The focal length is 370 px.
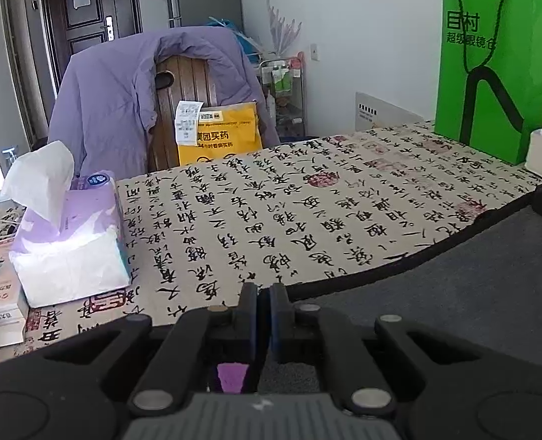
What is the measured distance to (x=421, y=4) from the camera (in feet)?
3.144

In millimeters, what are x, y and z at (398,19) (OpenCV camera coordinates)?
(442, -680, 1087)

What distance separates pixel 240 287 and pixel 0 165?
2610 millimetres

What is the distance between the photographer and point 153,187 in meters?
0.471

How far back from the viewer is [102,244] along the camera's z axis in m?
0.274

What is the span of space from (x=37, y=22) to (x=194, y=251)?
14.299 ft

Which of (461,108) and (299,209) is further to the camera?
(461,108)

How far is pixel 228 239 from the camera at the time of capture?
35.8 centimetres

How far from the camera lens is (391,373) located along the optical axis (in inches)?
3.01

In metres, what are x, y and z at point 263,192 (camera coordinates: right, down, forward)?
(-0.009, -0.032, 0.436)

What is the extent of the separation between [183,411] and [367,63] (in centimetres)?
150.0

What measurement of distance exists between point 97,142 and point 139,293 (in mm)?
606

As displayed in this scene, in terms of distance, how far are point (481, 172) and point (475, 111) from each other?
0.115m

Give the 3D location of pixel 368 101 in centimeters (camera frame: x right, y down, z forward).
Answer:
(39.6, -47.2, 141.4)

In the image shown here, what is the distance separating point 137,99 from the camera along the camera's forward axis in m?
0.779

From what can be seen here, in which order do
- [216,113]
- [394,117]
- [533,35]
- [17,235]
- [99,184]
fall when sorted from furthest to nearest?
[394,117] > [216,113] > [533,35] > [99,184] > [17,235]

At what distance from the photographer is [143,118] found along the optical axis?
788 millimetres

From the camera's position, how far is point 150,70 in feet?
2.503

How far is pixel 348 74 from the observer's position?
4.929 feet

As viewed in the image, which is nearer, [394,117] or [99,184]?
[99,184]

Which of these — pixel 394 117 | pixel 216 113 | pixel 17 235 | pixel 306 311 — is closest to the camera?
pixel 306 311

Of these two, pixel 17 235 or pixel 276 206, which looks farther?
pixel 276 206

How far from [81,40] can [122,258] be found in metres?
4.425
